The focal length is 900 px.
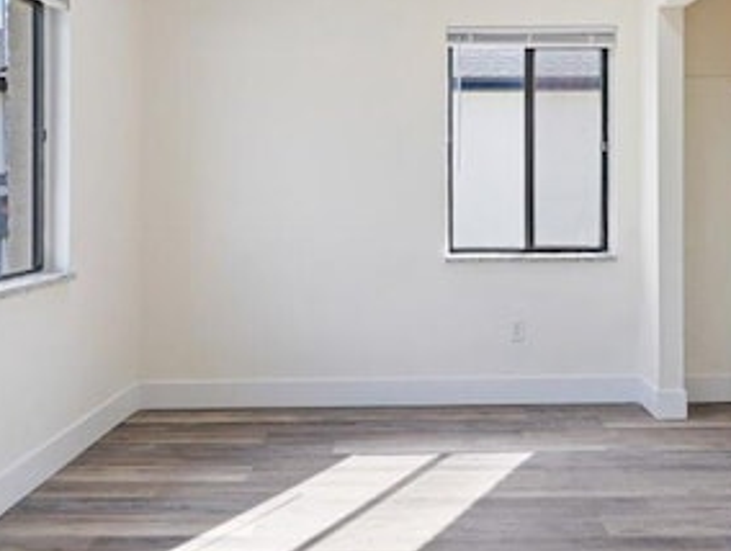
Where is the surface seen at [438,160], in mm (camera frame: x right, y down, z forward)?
(418, -655, 5029)

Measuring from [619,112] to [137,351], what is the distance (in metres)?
3.02

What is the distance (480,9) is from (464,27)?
0.44 feet

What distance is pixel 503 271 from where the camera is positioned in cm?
507

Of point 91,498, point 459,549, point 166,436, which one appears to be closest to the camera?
point 459,549

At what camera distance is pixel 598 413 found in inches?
193

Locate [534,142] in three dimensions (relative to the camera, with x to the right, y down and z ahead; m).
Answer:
(0.98, -0.78, 5.14)

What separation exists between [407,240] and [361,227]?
10.7 inches

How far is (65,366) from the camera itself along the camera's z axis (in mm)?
4097

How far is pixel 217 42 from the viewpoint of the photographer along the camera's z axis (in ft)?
16.4

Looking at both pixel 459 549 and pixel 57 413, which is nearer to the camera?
pixel 459 549

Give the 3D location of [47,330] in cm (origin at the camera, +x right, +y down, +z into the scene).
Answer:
(-133, 22, 386)

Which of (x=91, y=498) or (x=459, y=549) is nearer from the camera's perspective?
(x=459, y=549)

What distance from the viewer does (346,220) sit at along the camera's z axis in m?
5.08

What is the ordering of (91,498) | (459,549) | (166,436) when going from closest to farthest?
(459,549) < (91,498) < (166,436)

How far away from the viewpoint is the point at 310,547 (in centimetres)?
317

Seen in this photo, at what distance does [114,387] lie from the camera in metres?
4.76

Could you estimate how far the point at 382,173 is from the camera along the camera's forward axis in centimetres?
505

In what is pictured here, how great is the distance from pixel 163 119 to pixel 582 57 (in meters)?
2.42

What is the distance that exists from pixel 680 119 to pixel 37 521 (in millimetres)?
3565

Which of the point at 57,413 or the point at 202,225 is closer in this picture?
the point at 57,413

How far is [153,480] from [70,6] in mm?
2114

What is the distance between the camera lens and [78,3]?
4.10m
